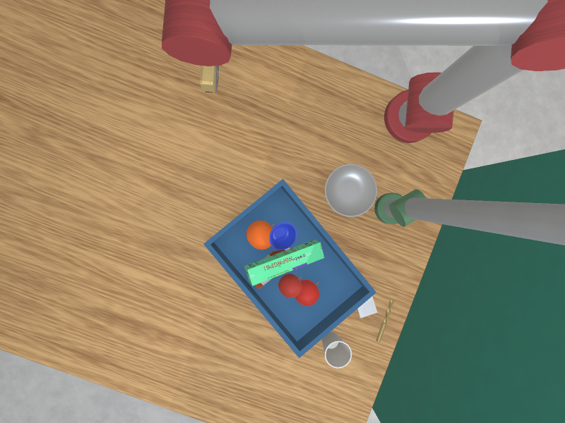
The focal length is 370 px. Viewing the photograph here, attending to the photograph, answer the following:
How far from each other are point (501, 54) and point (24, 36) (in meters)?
1.12

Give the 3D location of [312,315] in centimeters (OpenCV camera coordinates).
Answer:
(8.2, 28.6, 102.6)

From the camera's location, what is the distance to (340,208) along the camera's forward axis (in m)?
1.02

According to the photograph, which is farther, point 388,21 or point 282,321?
point 282,321

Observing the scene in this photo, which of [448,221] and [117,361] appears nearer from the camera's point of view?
[448,221]

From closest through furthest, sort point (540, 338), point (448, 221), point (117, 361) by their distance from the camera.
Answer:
1. point (448, 221)
2. point (540, 338)
3. point (117, 361)

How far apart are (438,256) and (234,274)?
0.95m

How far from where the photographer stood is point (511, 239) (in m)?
1.13

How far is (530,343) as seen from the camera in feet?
3.02

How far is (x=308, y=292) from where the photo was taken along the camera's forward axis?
3.138 feet

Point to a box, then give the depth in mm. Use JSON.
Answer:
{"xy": [284, 262], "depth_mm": 931}

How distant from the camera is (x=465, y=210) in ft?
2.05

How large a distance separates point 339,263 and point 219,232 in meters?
0.34

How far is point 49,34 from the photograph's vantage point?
988mm

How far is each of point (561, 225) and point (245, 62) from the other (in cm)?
83.8

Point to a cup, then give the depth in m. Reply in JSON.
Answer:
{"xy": [336, 350], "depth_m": 1.010}

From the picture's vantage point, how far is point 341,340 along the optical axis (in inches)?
37.30

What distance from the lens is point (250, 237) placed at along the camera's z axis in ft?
3.12

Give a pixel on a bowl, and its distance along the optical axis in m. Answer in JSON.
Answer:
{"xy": [351, 190], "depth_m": 1.032}

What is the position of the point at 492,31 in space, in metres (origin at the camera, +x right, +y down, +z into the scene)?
(0.275, -0.236, 0.488)
